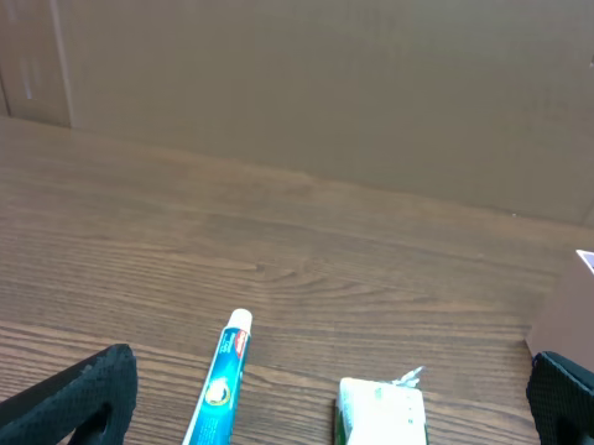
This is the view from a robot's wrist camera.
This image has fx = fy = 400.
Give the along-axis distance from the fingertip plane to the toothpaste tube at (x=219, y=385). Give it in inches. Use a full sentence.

Measured along the approach axis, the fingertips are short of the toothpaste tube at (x=219, y=385) by 5 in.

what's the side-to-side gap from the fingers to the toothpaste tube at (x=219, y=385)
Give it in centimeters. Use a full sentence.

The lateral move that lines the hand up with the toothpaste tube at (x=219, y=385) is 7 cm left.

